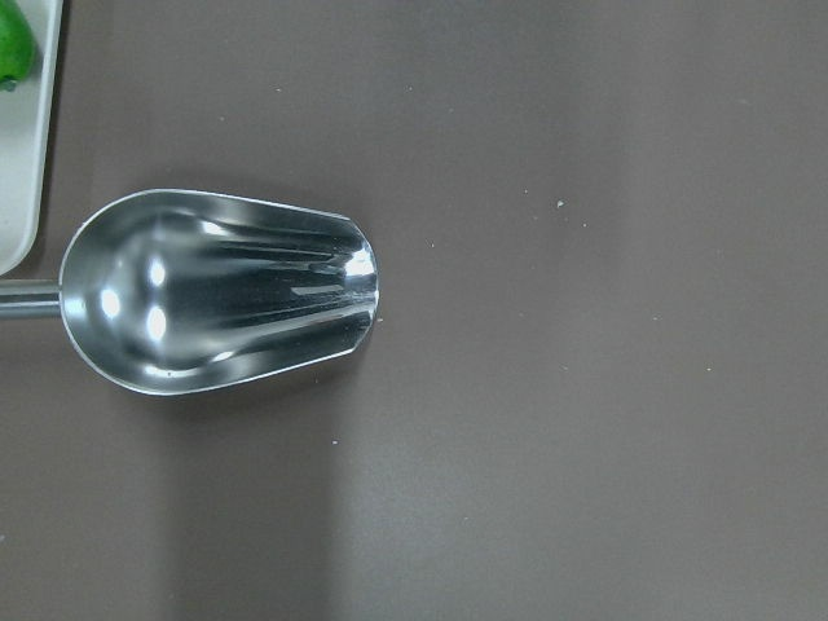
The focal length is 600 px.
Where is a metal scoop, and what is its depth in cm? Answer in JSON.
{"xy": [221, 293], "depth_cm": 30.7}
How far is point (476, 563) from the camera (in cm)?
33.6
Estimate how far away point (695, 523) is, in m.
0.334
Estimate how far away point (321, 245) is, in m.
0.316
